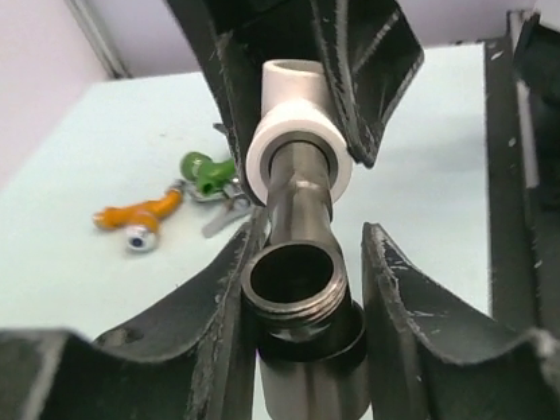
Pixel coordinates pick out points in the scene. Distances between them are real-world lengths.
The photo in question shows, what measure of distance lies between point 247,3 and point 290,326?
18.2cm

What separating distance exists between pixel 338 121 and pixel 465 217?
378 millimetres

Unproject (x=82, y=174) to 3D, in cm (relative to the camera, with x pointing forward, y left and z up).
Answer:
(78.3, 28.4, 5.3)

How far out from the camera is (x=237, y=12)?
24.3 cm

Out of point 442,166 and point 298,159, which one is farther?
point 442,166

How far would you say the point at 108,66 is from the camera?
101.8 cm

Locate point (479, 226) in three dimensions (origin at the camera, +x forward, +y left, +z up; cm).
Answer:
(51.4, -20.0, -1.7)

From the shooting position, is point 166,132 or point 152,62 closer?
point 166,132

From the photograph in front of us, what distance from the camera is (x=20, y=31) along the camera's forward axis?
2.747 feet

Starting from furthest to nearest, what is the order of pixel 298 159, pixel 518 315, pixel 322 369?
1. pixel 518 315
2. pixel 298 159
3. pixel 322 369

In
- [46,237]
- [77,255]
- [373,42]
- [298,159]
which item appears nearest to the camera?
[298,159]

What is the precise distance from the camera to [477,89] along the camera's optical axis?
664 mm

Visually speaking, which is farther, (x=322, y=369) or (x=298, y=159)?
(x=298, y=159)

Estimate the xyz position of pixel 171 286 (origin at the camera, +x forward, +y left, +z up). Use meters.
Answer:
(0.580, 0.114, -0.080)

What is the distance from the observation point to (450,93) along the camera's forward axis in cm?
67.6

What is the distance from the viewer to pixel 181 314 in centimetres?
8.7

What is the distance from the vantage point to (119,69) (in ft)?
3.358

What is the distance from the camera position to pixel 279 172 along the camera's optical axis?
17.4cm

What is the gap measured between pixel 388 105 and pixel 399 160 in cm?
41.0

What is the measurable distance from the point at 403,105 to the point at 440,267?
0.273 meters

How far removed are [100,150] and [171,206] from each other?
0.771 ft

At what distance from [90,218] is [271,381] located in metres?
0.662

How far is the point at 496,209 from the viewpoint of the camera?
0.523 meters
